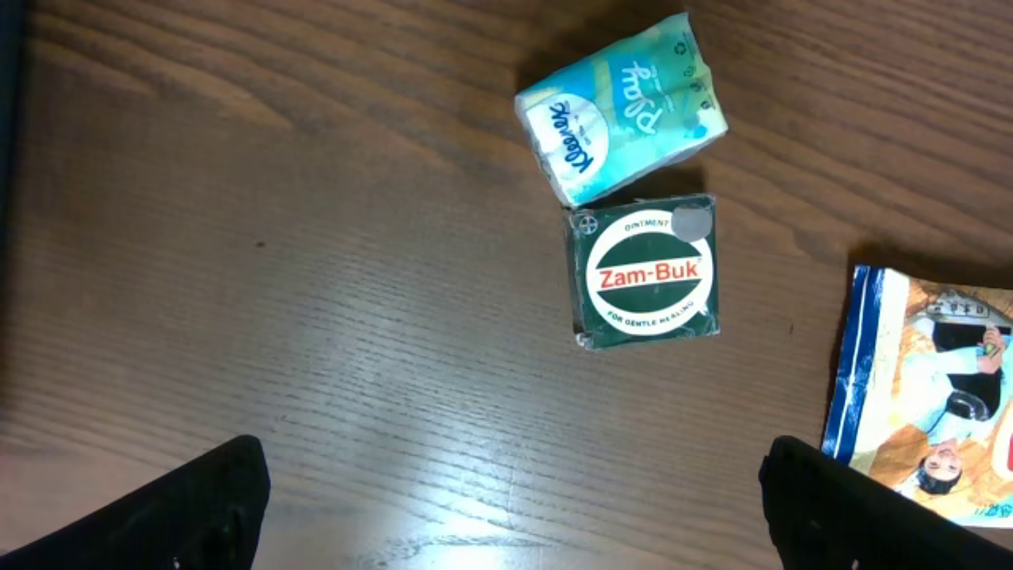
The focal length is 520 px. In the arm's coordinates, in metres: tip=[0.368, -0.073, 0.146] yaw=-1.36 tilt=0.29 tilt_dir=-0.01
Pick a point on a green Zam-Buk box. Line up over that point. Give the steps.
Green Zam-Buk box: pixel (641, 246)
Spot straight below the gripper: (488, 300)
Gap right in the image: about 0.066 m
Gap up in the image: about 0.029 m
Image right, in the arm's axes = (cos(yaw), sin(yaw)) = (cos(-1.36), sin(-1.36)) = (0.209, -0.978)
Image up, in the arm's axes = (-sin(yaw), cos(yaw)) = (0.978, 0.209)
Move = gap right * image right + gap up * image up = 0.066 * (0.209, -0.978) + 0.029 * (0.978, 0.209) = (0.042, -0.058) m
Goal = tip + move = (0.368, -0.073) + (0.042, -0.058) = (0.410, -0.131) m
Distance to move = sqrt(0.042^2 + (-0.058)^2) = 0.072 m
Lined up before the move (within 0.02 m)? 0.072 >= 0.02, so no
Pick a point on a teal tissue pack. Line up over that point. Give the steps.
Teal tissue pack: pixel (621, 113)
Spot straight below the gripper: (488, 300)
Gap right in the image: about 0.051 m
Gap up in the image: about 0.082 m
Image right, in the arm's axes = (cos(yaw), sin(yaw)) = (cos(-1.36), sin(-1.36)) = (0.209, -0.978)
Image up, in the arm's axes = (-sin(yaw), cos(yaw)) = (0.978, 0.209)
Move = gap right * image right + gap up * image up = 0.051 * (0.209, -0.978) + 0.082 * (0.978, 0.209) = (0.091, -0.033) m
Goal = tip + move = (0.368, -0.073) + (0.091, -0.033) = (0.459, -0.106) m
Distance to move = sqrt(0.091^2 + (-0.033)^2) = 0.097 m
Lined up before the move (within 0.02 m)? 0.097 >= 0.02, so no
